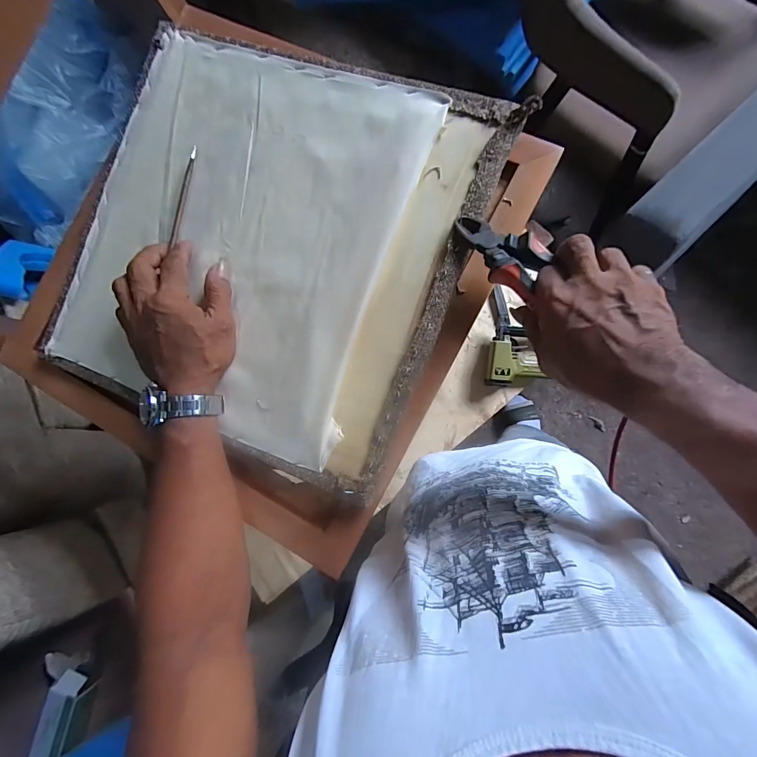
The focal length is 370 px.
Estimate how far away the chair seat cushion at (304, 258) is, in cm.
37.3
